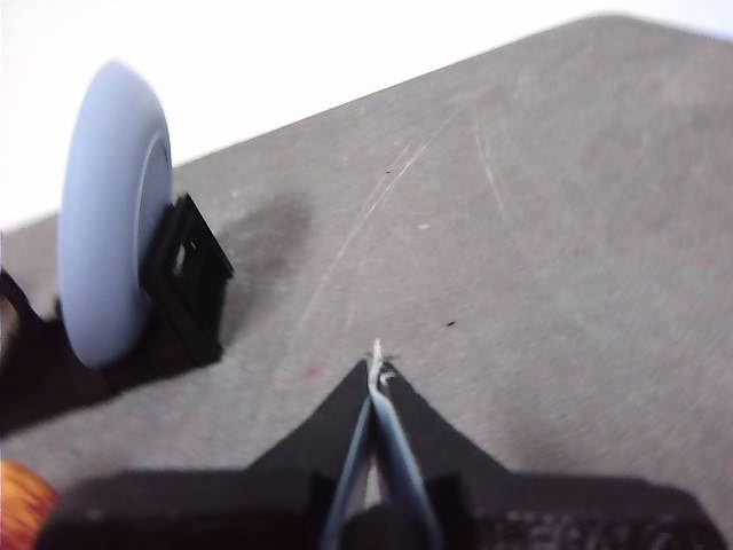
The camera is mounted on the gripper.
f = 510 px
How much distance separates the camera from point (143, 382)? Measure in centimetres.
approx. 35.4 cm
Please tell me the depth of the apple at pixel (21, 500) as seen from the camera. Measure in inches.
approx. 9.2 in
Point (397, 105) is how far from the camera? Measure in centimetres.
approx. 66.1 cm
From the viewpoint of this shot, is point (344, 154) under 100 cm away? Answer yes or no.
yes
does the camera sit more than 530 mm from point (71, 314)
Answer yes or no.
no
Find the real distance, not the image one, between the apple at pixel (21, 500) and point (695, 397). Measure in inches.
approx. 12.0 in
